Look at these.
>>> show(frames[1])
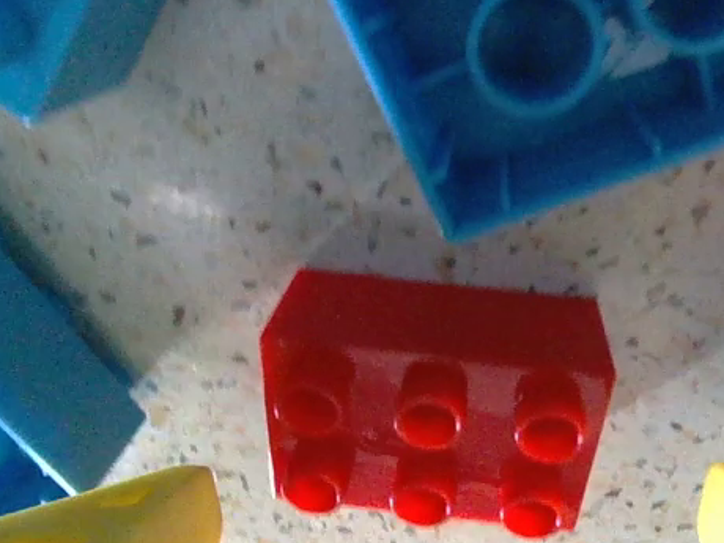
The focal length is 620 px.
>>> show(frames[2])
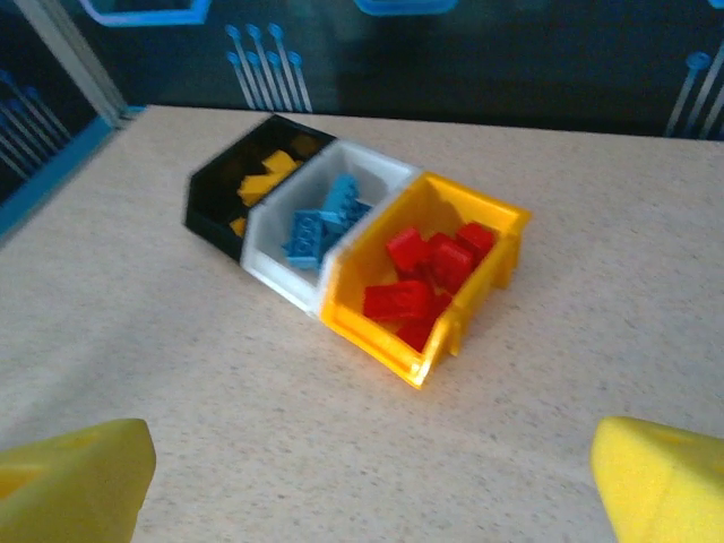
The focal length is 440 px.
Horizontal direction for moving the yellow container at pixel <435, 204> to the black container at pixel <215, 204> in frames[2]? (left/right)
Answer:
left
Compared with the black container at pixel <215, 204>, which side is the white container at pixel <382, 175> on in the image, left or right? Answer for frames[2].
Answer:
right
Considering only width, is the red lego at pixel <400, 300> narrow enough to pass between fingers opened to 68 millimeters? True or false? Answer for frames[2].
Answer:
true
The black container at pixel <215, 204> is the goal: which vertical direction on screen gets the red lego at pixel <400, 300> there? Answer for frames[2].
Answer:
up
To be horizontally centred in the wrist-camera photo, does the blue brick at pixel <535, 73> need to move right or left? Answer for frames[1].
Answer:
left
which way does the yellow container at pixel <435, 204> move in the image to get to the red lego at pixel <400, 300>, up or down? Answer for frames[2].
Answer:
down
